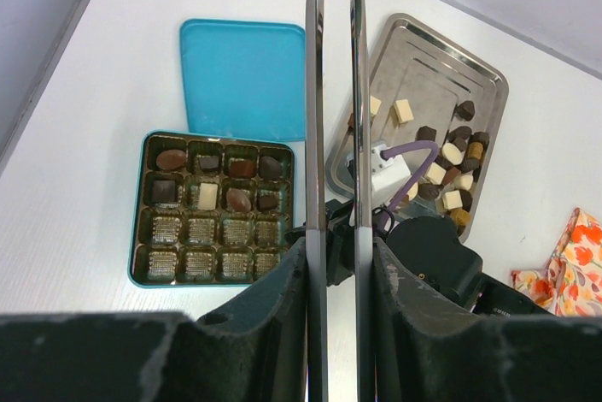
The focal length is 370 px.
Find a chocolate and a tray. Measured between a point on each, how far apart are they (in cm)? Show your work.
Chocolate: at (172, 158), depth ≈ 45.7 cm
Tray: at (220, 246), depth ≈ 45.1 cm
Difference in the image plane ≈ 12.5 cm
Depth difference = 45.7 - 45.1 = 0.6 cm
Distance = sqrt(difference in the image plane^2 + depth difference^2) = sqrt(12.5^2 + 0.6^2) = 12.5 cm
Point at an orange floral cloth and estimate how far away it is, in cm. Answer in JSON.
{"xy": [599, 279], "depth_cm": 65.3}
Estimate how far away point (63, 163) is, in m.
0.447
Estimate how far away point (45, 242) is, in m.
0.427
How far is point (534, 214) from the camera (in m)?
0.655
